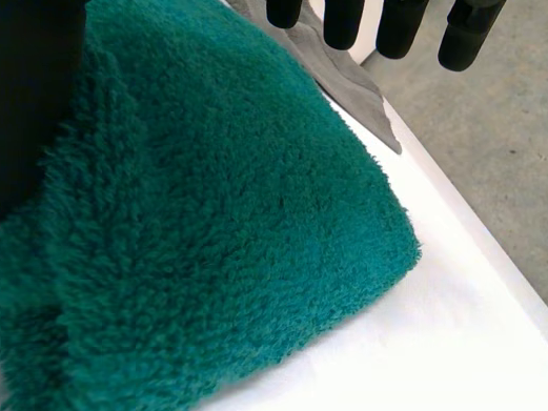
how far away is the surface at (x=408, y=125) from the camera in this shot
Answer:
From the viewpoint of this photo, the surface at (x=408, y=125) is 77.9 centimetres away.
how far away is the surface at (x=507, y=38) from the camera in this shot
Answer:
From the viewpoint of this photo, the surface at (x=507, y=38) is 68.1 centimetres away.
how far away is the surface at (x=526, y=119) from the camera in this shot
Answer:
From the viewpoint of this photo, the surface at (x=526, y=119) is 63.6 centimetres away.
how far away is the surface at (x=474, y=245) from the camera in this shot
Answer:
From the viewpoint of this photo, the surface at (x=474, y=245) is 46.2 centimetres away.
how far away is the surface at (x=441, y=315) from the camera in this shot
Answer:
From the viewpoint of this photo, the surface at (x=441, y=315) is 27.0 centimetres away.
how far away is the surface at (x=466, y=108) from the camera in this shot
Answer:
From the viewpoint of this photo, the surface at (x=466, y=108) is 70.7 centimetres away.
